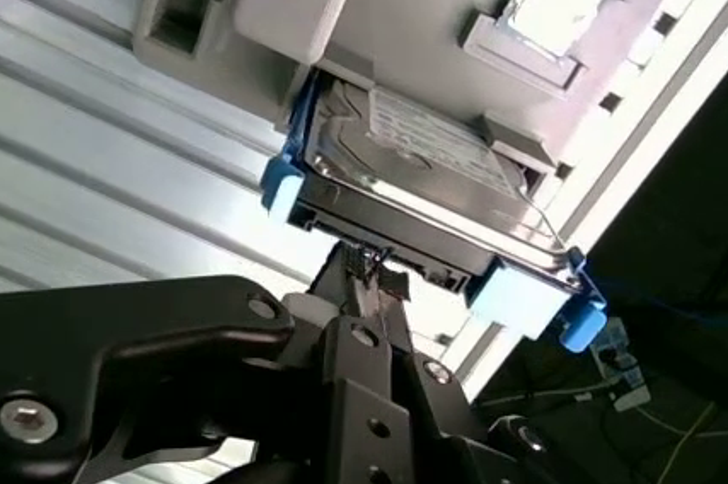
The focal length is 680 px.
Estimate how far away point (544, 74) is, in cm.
31.2
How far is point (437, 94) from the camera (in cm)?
32.6
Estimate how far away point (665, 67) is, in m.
0.323
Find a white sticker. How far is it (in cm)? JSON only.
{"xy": [401, 123], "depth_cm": 27.3}
